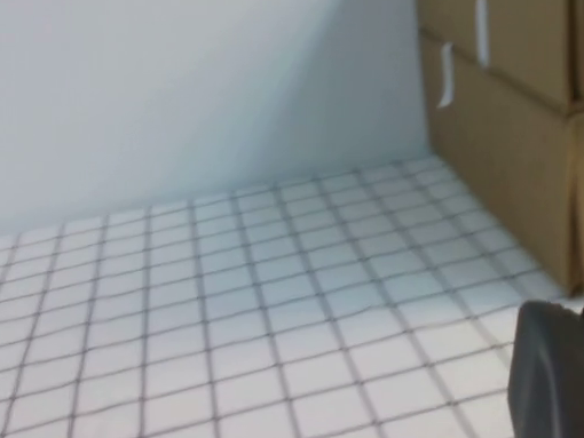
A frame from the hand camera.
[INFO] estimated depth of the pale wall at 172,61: 70.4 centimeters
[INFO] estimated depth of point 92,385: 51.2 centimeters
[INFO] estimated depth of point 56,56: 69.0 centimeters
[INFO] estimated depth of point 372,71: 73.3 centimeters
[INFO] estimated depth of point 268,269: 61.7 centimeters
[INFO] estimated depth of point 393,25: 71.3 centimeters
